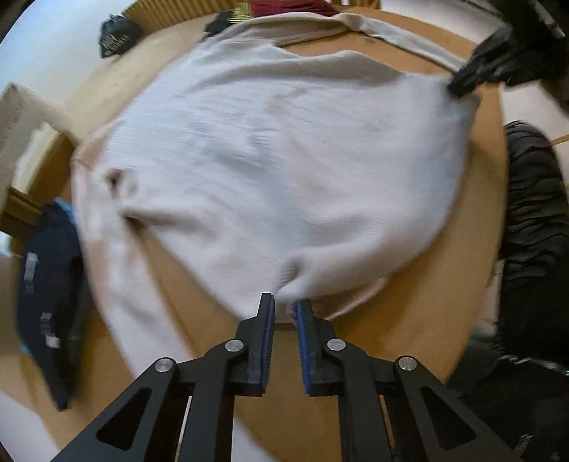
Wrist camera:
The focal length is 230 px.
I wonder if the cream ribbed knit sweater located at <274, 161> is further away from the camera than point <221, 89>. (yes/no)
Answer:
no
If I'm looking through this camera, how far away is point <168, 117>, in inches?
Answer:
approx. 12.0 in
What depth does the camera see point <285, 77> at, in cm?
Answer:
approx. 28.8 cm
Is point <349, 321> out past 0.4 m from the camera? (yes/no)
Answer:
no
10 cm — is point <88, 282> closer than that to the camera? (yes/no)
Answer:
no
